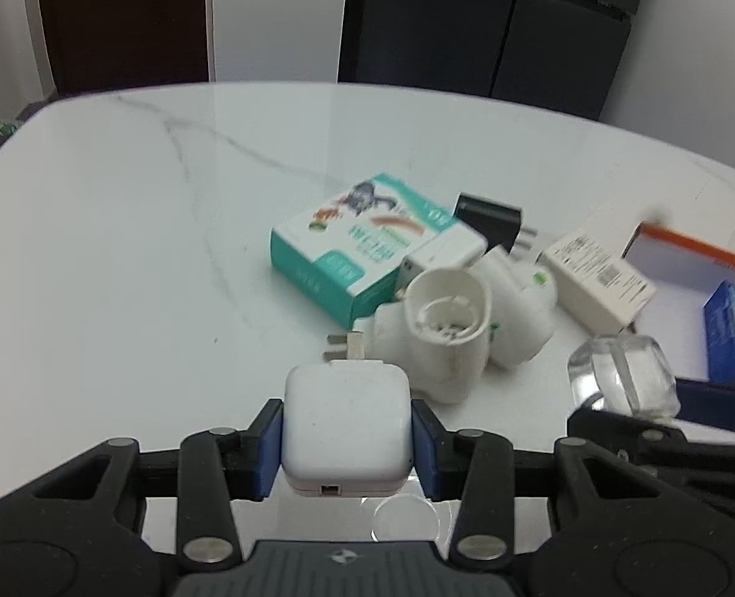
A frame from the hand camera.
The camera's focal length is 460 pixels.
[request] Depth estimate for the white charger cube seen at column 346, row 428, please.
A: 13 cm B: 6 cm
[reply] A
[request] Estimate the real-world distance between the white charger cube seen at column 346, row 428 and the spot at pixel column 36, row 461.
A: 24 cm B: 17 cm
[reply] B
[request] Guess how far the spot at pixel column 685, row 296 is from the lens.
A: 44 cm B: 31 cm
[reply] B
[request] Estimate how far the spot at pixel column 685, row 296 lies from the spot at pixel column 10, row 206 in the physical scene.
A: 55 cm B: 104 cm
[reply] A
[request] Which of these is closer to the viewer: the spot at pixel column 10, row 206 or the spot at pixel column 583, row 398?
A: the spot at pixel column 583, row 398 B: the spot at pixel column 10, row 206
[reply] A
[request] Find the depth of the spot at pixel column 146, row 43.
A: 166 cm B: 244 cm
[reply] A
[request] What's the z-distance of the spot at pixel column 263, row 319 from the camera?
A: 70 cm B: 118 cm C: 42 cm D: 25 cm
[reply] D
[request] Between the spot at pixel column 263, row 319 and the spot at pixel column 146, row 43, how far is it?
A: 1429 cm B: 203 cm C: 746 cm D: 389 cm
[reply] B
